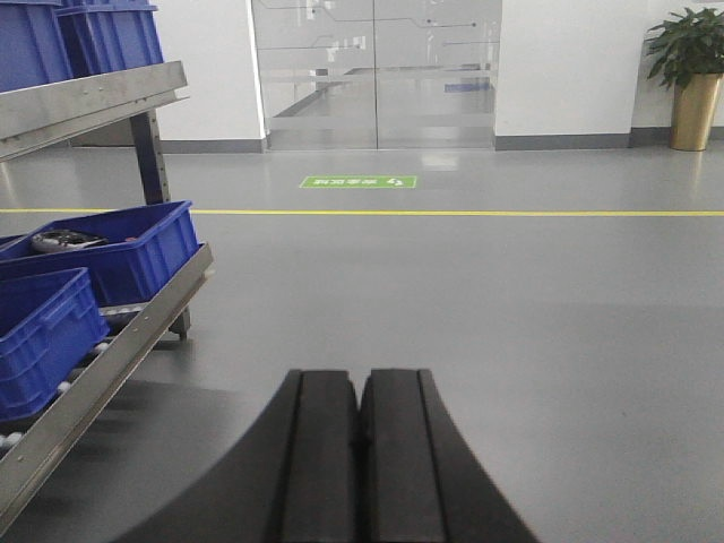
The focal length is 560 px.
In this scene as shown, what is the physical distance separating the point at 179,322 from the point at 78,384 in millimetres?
787

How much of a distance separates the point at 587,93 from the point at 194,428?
3560mm

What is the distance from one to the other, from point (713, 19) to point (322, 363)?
3509 millimetres

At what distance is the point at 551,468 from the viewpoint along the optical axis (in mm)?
1293

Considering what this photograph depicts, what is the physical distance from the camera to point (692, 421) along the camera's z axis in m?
1.408

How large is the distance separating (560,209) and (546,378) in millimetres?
1467

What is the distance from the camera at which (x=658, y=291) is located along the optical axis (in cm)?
201.6

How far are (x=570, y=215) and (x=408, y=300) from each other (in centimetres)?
118.3

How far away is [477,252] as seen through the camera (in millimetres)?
2417

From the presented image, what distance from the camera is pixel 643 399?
149.1cm

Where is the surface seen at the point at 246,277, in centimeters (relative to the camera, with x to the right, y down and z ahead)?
(-43.2, 12.8, 231.3)

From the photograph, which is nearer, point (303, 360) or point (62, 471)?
point (62, 471)

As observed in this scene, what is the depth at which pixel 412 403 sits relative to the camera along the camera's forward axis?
0.364 ft

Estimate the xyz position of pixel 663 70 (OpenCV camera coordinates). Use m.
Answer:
(2.157, -1.216, 3.887)

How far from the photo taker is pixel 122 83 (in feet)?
4.408

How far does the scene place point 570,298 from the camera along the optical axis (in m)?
2.007

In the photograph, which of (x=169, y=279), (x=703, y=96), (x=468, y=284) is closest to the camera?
(x=169, y=279)

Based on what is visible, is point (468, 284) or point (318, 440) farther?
point (468, 284)

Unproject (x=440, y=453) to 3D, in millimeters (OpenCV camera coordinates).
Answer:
(16, 36, 97)

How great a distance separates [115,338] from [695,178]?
3226 millimetres

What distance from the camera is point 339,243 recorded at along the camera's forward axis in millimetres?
2602

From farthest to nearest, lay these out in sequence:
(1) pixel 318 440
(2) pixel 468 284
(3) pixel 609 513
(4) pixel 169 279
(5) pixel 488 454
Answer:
1. (2) pixel 468 284
2. (4) pixel 169 279
3. (5) pixel 488 454
4. (3) pixel 609 513
5. (1) pixel 318 440

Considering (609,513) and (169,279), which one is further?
(169,279)
